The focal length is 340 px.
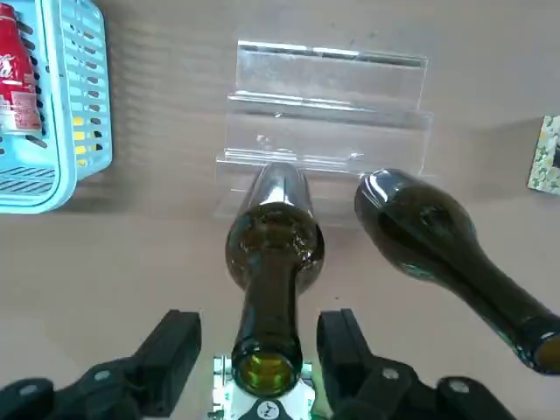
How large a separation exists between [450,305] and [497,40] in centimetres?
46.1

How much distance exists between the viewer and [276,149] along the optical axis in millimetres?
566

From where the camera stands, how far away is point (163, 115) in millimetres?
553

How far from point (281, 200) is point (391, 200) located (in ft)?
0.44

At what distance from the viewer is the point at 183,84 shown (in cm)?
54.1

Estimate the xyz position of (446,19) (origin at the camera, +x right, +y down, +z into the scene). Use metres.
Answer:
(0.251, -0.298, 0.514)

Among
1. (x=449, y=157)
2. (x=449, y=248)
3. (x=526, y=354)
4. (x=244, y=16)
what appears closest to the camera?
(x=526, y=354)

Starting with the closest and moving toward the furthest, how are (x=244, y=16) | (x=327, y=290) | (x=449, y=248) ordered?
(x=449, y=248), (x=244, y=16), (x=327, y=290)

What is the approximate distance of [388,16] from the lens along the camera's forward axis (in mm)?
513

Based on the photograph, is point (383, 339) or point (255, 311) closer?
point (255, 311)

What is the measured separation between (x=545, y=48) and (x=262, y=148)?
1.540 feet

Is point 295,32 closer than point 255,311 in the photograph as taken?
No

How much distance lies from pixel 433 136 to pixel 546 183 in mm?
194

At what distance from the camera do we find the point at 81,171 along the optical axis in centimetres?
47.7

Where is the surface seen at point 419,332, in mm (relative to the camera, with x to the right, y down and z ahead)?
(267, 233, 658)

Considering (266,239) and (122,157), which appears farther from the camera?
(122,157)

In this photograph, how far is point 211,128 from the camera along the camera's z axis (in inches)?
21.97

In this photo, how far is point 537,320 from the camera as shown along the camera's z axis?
0.16m

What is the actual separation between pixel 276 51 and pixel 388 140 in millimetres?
230

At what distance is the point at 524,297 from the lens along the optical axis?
18.4cm

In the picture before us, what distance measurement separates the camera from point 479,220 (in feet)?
1.96

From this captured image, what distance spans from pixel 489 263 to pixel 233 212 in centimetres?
43.6

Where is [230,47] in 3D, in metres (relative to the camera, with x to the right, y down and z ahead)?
(-0.081, -0.260, 0.526)
